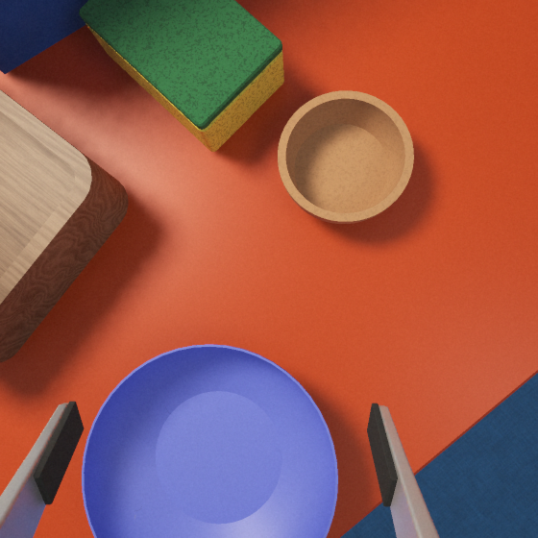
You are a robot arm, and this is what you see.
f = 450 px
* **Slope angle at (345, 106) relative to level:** 83 deg
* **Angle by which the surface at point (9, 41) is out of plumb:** 0 deg
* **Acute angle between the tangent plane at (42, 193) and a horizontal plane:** 0 deg
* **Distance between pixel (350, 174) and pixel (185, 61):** 11.2cm
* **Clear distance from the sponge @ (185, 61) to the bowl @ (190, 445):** 11.5cm
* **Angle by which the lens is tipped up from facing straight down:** 7 deg
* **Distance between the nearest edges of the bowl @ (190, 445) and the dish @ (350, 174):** 8.0cm
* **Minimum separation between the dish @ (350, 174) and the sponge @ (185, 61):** 2.6cm
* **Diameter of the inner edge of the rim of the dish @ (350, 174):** 6.5cm
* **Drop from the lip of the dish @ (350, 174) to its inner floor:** 2.3cm
